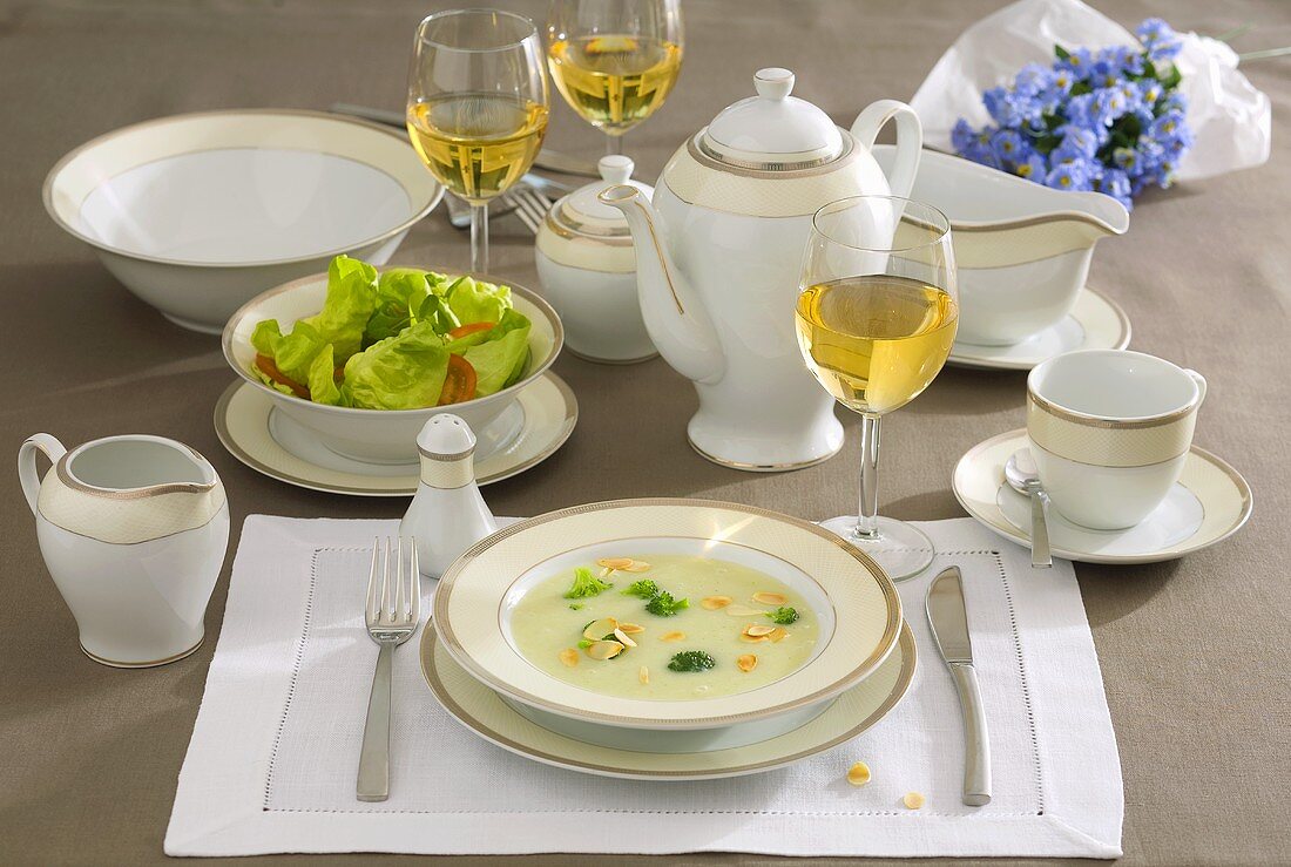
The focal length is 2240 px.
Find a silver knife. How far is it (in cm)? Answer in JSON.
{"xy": [540, 162], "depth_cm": 165.4}
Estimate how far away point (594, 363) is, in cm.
138.9
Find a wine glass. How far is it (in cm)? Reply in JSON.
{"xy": [877, 336], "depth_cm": 108.5}
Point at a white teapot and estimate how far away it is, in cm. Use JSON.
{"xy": [754, 262], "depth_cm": 120.2}
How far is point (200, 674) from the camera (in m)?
1.06
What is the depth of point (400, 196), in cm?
149.5
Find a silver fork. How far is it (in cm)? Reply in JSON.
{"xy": [387, 636], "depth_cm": 106.1}
